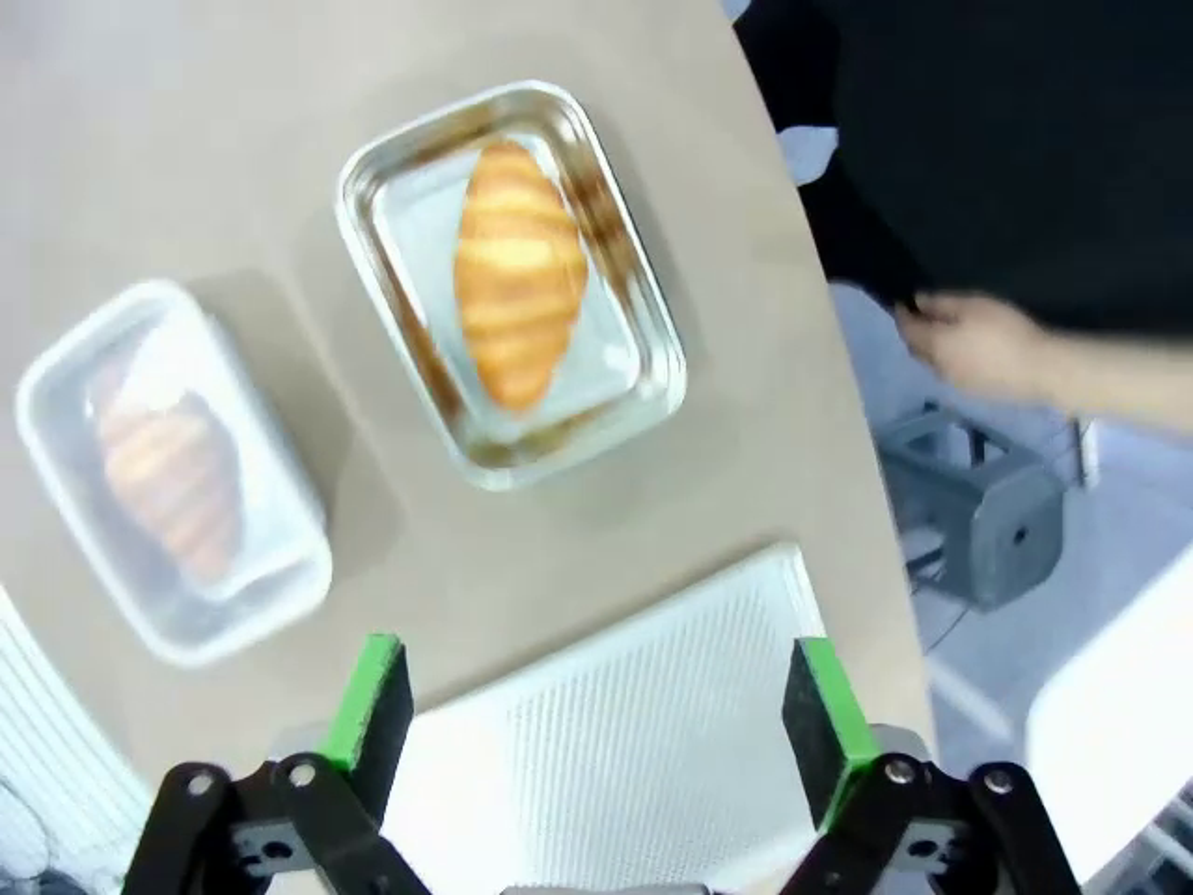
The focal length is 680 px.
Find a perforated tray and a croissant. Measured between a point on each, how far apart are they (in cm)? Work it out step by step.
Perforated tray: at (616, 748), depth ≈ 45.3 cm
Croissant: at (517, 271), depth ≈ 31.3 cm
Offset across the image ≈ 30.1 cm
Depth offset = 45.3 - 31.3 = 14.0 cm
Distance = sqrt(offset across the image^2 + depth offset^2) = sqrt(30.1^2 + 14.0^2) = 33.2 cm
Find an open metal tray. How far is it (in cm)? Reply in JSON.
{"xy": [634, 373], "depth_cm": 38.5}
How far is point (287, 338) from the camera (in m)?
0.346
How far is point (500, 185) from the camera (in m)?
0.312
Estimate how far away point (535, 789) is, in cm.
44.9
